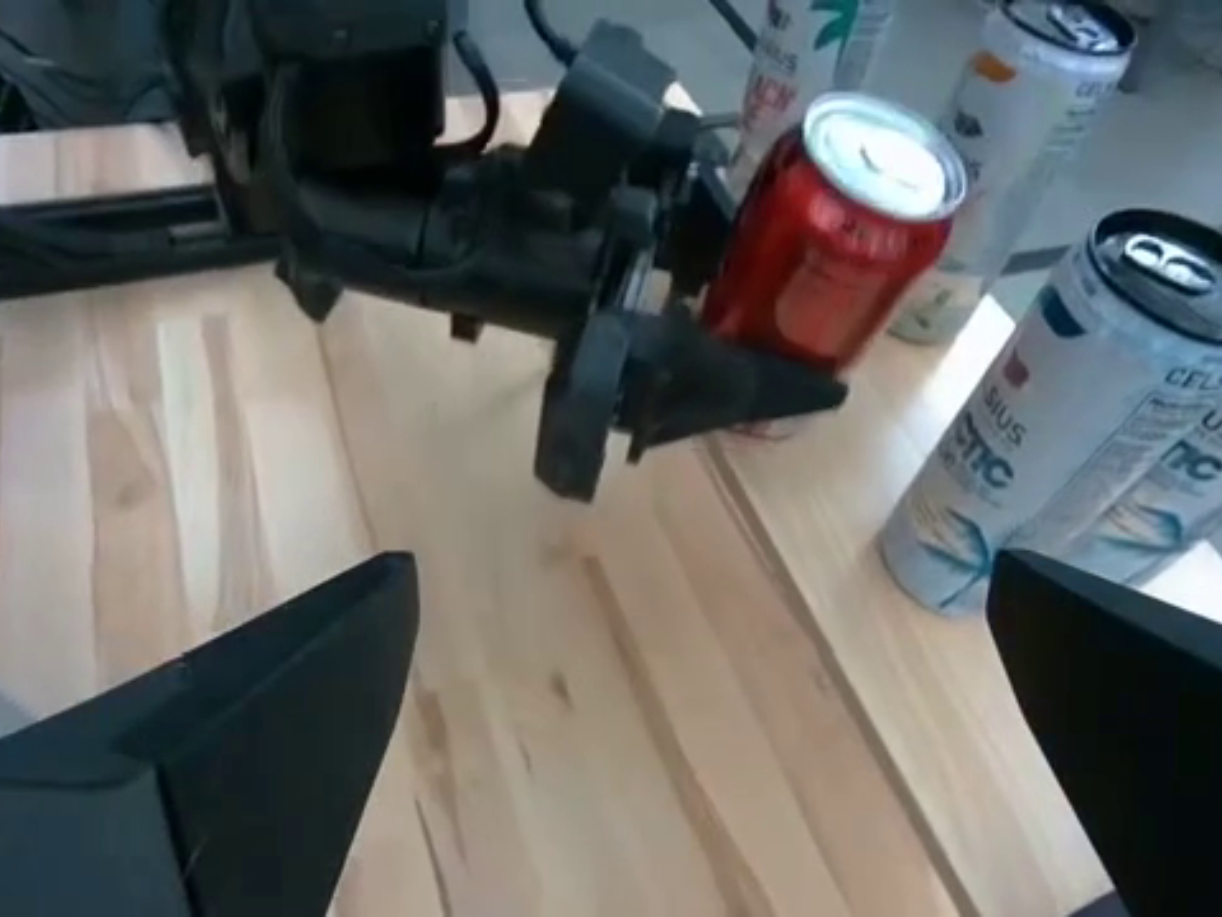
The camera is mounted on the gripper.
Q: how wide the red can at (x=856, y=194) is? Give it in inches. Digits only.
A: 2.5
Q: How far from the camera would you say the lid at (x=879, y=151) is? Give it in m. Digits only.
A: 0.272
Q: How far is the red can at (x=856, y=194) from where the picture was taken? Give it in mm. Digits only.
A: 252
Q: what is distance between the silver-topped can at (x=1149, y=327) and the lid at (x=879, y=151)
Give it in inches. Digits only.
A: 4.1
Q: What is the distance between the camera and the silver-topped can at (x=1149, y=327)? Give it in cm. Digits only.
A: 21.2
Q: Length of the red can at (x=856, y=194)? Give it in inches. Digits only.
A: 3.8
